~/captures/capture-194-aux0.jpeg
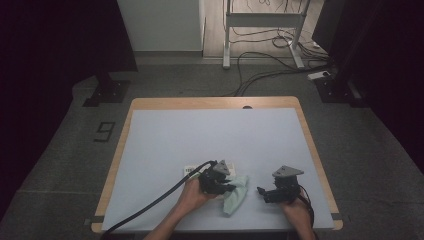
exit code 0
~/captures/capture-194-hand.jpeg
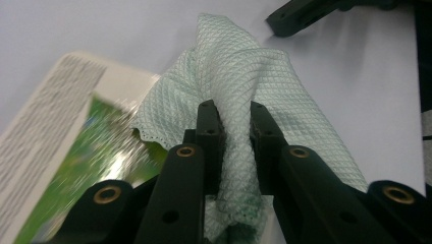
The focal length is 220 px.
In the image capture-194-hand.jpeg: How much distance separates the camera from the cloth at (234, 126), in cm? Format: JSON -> {"value_cm": 8.6}
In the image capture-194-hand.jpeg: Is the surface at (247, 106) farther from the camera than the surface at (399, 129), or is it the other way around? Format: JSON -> {"value": "surface at (399, 129)"}
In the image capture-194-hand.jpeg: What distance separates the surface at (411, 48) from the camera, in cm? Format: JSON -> {"value_cm": 17.8}
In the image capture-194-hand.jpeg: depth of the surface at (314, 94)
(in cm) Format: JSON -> {"value_cm": 14.6}
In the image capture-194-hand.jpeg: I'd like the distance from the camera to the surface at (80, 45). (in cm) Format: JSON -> {"value_cm": 13.4}
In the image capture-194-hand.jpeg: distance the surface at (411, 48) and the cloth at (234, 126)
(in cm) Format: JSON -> {"value_cm": 18.7}
